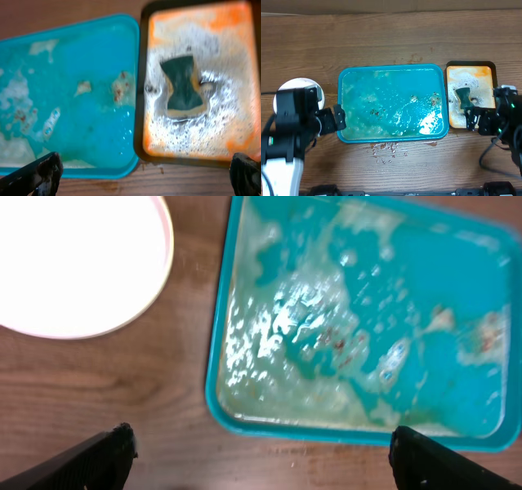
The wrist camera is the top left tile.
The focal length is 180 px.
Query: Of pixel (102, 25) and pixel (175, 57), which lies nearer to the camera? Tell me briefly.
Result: Pretty sure it's pixel (175, 57).
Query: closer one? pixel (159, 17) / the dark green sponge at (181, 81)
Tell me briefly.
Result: The dark green sponge at (181, 81), I think.
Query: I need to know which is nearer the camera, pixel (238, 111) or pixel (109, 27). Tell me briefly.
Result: Pixel (238, 111) is nearer.
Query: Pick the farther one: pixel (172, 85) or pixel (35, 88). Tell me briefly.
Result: Pixel (35, 88), by depth.
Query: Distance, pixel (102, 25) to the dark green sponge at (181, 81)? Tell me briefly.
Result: About 8.7 in.
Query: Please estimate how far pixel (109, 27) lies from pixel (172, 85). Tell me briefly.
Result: I get 7.9 in.
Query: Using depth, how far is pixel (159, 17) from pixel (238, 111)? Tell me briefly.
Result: 8.4 in or so.
